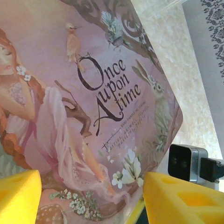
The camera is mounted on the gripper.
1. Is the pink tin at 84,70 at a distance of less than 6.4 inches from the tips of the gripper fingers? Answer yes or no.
Yes.
